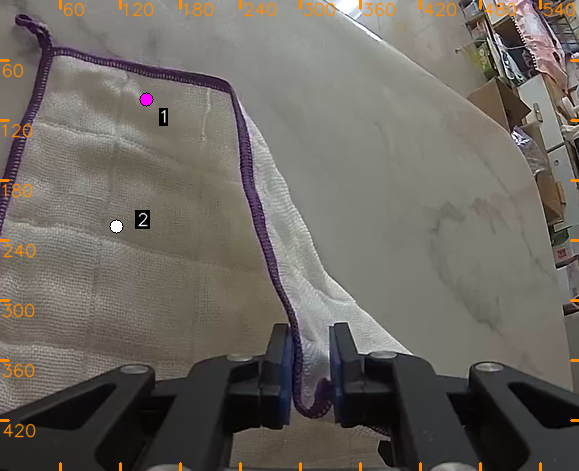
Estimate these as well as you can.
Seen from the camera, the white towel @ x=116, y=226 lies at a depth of 7.9 in.
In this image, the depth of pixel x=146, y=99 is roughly 9.2 in.
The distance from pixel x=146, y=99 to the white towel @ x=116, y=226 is 2.8 in.
